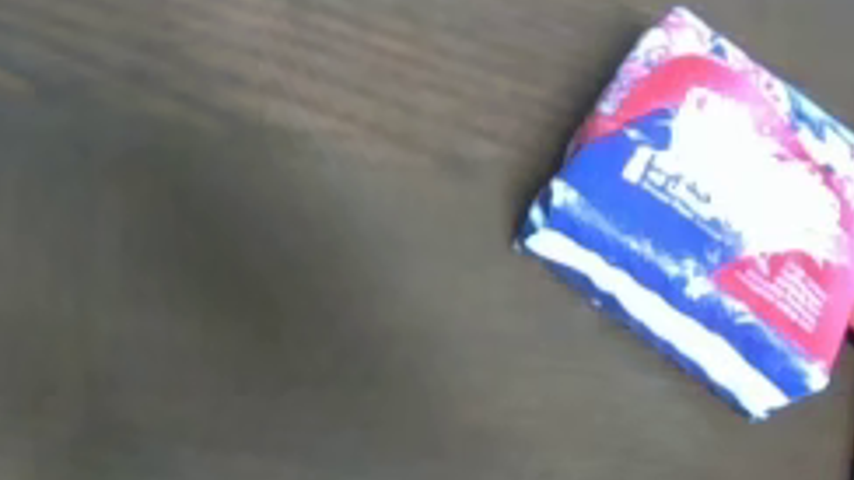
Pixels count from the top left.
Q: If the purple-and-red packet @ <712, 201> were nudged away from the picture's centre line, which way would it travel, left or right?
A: Right.
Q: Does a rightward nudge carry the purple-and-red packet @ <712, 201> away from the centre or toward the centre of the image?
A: Away from the centre.
